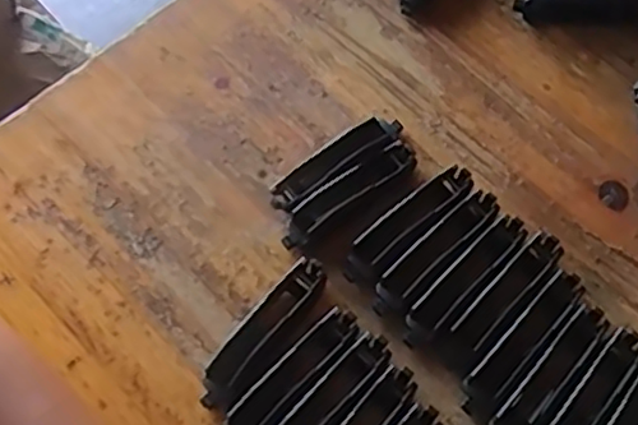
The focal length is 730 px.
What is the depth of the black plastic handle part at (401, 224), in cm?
35.5
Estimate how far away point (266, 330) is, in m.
0.323
